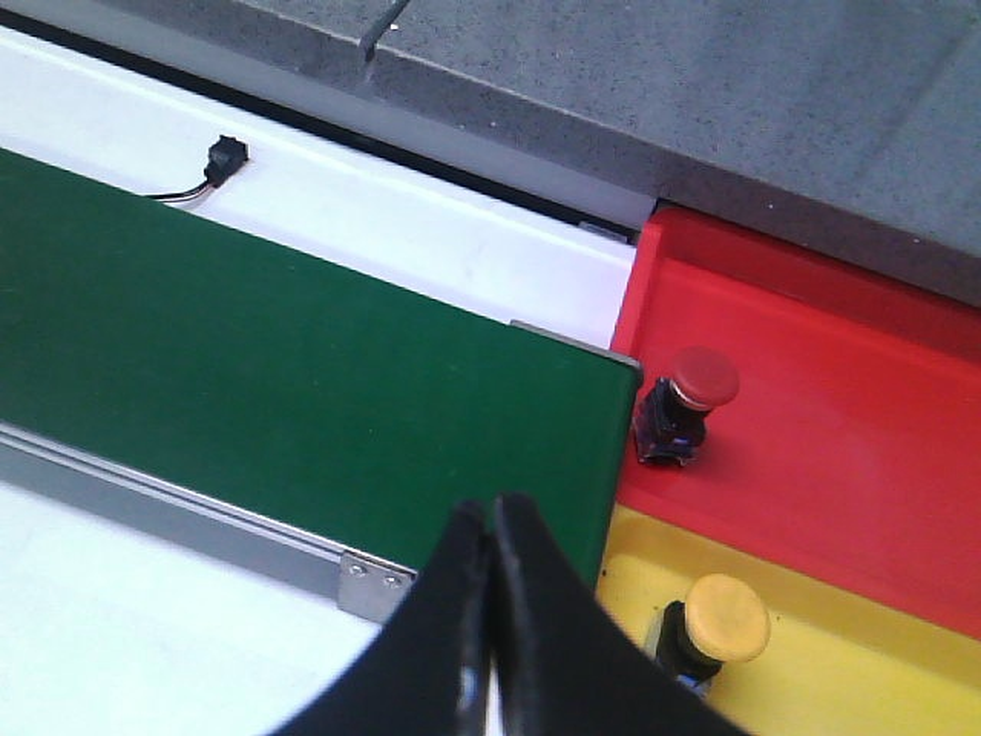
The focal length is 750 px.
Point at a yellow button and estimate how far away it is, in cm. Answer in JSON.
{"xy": [727, 620], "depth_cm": 32.9}
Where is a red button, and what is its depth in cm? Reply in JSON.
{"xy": [702, 374], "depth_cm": 40.5}
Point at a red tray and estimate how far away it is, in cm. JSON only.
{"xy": [836, 471], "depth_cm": 48.0}
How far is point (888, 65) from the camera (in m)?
0.634
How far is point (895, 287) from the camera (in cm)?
53.6
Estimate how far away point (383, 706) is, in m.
0.065
